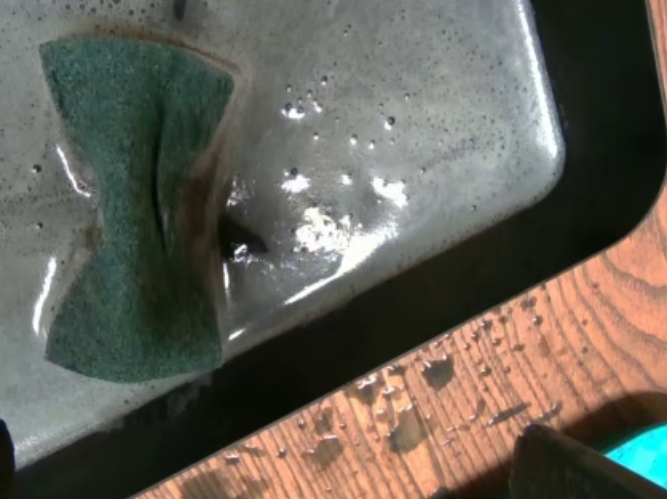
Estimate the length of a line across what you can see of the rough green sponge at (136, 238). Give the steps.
Actual size ≈ 8.9 cm
Endpoints: (136, 40), (136, 380)
Apparent size = 380 - 40 = 340 px
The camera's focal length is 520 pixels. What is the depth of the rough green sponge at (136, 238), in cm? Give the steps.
Distance from the camera = focal length × actual size / apparent size = 520 × 8.9 / 340 = 13.6 cm
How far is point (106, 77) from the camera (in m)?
0.123
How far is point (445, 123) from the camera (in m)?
0.171
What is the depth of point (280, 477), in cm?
20.5
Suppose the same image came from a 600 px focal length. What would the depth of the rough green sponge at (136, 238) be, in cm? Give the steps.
Distance from the camera = focal length × actual size / apparent size = 600 × 8.9 / 340 = 15.7 cm
